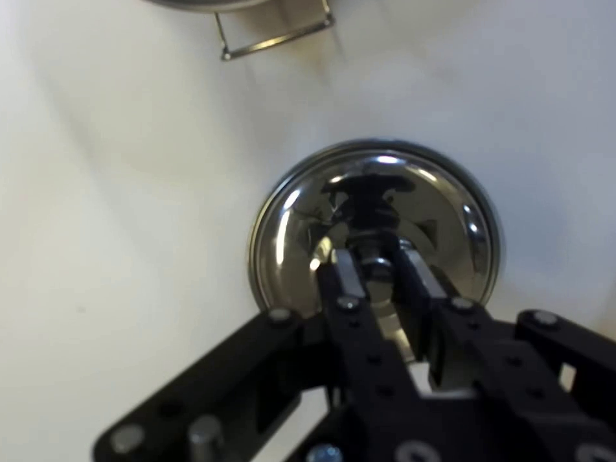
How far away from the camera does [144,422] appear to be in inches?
3.31

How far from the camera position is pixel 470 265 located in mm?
179

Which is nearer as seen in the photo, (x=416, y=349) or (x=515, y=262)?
(x=416, y=349)

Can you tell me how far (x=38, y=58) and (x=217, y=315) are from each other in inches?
4.69

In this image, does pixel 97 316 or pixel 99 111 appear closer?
pixel 99 111

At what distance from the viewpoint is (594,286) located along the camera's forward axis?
0.19m

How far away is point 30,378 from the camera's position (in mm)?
215

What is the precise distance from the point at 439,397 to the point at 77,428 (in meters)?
0.20

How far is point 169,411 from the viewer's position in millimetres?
87

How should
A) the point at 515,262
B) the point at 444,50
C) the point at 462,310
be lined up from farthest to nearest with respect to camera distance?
the point at 515,262 → the point at 444,50 → the point at 462,310

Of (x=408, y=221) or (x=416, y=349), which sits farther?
(x=408, y=221)

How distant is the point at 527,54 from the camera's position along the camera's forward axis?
6.37 inches

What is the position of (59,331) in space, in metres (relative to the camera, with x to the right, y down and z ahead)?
(-0.110, 0.044, 0.206)

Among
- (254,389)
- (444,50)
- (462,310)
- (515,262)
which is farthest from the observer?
(515,262)

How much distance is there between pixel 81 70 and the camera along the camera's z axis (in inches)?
6.65

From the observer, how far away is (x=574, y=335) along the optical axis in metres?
0.12

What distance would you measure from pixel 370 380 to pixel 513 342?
1.46 inches

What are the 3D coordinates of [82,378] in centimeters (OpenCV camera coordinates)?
(-10.3, 6.7, 21.4)

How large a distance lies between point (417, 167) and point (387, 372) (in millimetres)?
92

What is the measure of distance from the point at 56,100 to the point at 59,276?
0.07m

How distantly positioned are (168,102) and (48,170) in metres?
0.06

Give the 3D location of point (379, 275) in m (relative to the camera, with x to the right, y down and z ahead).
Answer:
(0.025, 0.016, 0.166)

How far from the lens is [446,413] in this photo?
3.54 inches
